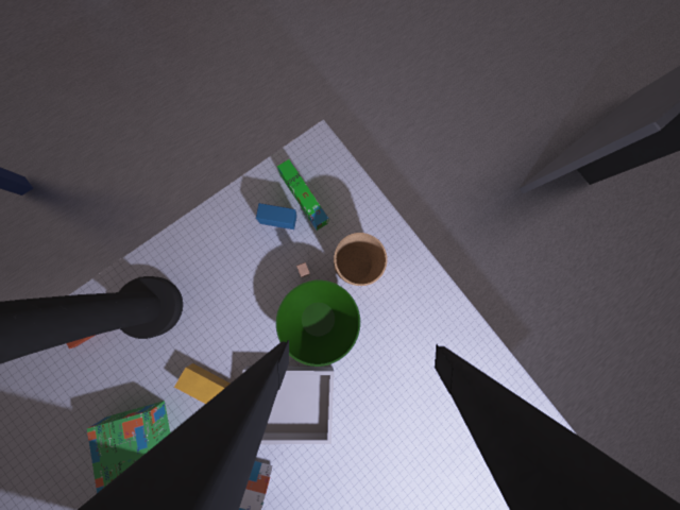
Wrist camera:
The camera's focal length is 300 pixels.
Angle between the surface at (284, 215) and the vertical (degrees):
90°
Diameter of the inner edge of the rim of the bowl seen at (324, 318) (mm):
113 millimeters
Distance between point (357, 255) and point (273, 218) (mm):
144 millimeters
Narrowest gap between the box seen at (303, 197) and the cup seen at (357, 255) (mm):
43 millimeters
